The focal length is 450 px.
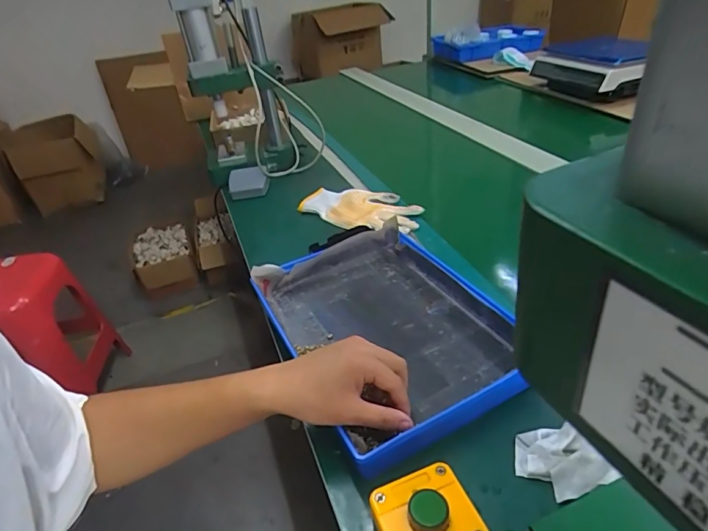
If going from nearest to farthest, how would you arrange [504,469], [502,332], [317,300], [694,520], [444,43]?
[694,520], [504,469], [502,332], [317,300], [444,43]

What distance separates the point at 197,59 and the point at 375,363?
0.77 m

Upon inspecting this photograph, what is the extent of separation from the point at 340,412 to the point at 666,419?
34.7 cm

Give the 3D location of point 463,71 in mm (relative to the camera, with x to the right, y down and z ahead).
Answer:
(390, -688, 1609)

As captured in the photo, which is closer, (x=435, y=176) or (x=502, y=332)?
(x=502, y=332)

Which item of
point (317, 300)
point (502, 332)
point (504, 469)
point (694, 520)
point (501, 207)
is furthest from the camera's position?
point (501, 207)

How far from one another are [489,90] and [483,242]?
61.3 centimetres

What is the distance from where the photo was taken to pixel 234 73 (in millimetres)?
920

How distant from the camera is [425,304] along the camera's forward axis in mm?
586

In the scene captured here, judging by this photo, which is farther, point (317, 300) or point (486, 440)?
point (317, 300)

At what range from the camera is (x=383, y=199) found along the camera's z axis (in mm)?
835

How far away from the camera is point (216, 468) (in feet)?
4.10

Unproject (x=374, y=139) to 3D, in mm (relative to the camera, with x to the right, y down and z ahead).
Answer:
(73, -451, 1618)

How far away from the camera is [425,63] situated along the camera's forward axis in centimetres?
178.3

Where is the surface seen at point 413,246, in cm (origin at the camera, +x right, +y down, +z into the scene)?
(8.7, -2.8, 66.0)

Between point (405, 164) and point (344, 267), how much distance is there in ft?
3.06

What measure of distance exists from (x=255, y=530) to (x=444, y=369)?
0.89 m

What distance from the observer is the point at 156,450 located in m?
0.42

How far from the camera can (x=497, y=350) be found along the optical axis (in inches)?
19.98

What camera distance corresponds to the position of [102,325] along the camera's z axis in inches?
61.92

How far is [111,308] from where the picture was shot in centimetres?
243.9

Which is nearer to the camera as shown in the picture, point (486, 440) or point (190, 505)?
point (486, 440)
